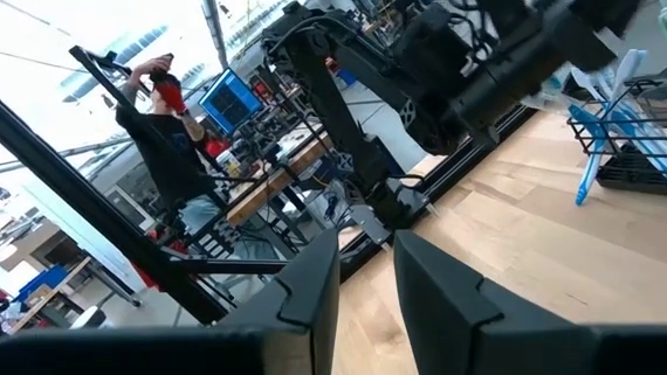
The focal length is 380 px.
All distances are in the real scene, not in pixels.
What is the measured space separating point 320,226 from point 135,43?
3.750 meters

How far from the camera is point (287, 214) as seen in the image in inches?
133.65

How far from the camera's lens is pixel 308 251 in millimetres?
87

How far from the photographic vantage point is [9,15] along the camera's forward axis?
3372mm

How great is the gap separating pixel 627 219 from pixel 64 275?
5.730 meters

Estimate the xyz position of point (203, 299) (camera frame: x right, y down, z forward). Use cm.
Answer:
(-22.4, 19.2, 65.3)

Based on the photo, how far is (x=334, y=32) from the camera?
476 millimetres

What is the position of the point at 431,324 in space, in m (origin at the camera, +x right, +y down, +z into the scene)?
(0.021, 0.029, 0.080)

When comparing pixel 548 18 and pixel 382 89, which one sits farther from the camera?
pixel 382 89

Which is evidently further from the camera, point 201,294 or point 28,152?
point 201,294

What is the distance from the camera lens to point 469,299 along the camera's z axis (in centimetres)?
6.7

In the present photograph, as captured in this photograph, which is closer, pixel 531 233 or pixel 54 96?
pixel 531 233

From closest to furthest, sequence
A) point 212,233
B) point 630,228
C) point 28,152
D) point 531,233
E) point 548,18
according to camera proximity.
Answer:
point 548,18
point 630,228
point 531,233
point 28,152
point 212,233

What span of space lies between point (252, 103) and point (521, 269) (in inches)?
121.49

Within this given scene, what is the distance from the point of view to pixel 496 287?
7.2 centimetres

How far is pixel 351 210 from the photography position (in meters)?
0.836

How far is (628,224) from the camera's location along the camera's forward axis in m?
0.398

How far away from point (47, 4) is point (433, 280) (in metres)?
4.810

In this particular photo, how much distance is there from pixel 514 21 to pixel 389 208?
40.5 centimetres

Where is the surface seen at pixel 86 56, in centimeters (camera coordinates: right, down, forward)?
(-115.0, -60.9, 174.2)

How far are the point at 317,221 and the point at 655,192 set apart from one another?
2591mm

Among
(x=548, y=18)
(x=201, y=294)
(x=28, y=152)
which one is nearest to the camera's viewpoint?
(x=548, y=18)

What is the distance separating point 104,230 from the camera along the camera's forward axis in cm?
58.7
